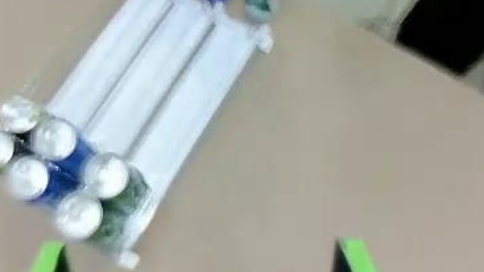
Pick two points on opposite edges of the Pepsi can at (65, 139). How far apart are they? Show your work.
Physical size ≈ 4.6 cm
Edge pixels: (51, 162), (74, 128)
Size in the image = sqrt((74 - 51)^2 + (162 - 128)^2) = 41 px
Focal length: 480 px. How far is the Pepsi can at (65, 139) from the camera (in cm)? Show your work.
Distance from the camera = focal length * physical size / size in the image = 480 * 4.6 / 41 = 53.9 cm
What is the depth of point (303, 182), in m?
0.627
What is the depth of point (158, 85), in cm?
68.6
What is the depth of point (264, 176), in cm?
63.4
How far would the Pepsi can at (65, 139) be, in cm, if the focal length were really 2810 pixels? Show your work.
Distance from the camera = focal length * physical size / size in the image = 2810 * 4.6 / 41 = 315.3 cm
